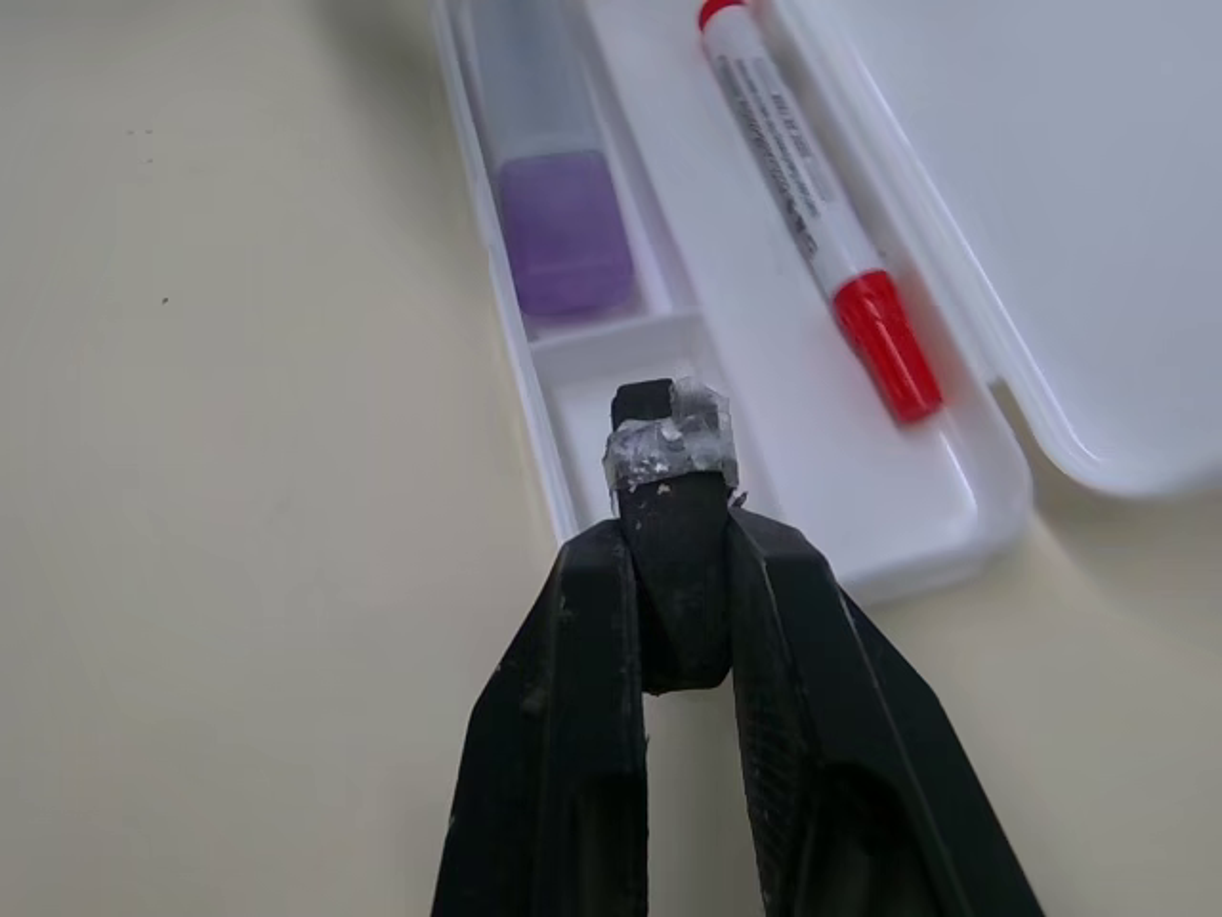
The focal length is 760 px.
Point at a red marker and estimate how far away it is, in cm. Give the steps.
Position in the image: (837, 249)
Edge pixels: (790, 223), (842, 195)
Size in pixels = √((842 - 790)² + (223 - 195)²) = 59 px
Real size ≈ 1.3 cm
Distance = focal length · real size / size in pixels = 760 · 1.3 / 59 = 16.7 cm
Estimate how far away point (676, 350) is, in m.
0.161
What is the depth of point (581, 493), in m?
0.149
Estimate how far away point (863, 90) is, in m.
0.174
